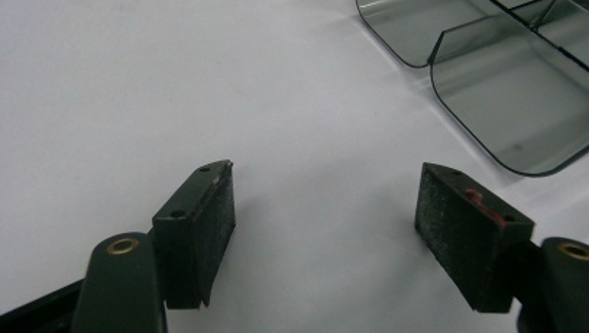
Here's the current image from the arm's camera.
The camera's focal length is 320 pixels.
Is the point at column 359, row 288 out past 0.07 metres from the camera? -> yep
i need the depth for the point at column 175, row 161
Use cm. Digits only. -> 12.0
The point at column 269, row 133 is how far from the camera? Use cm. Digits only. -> 12.6
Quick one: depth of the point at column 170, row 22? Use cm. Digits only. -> 16.1
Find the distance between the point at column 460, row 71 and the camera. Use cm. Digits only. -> 14.0
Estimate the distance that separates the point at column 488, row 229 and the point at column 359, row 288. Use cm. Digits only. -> 4.6
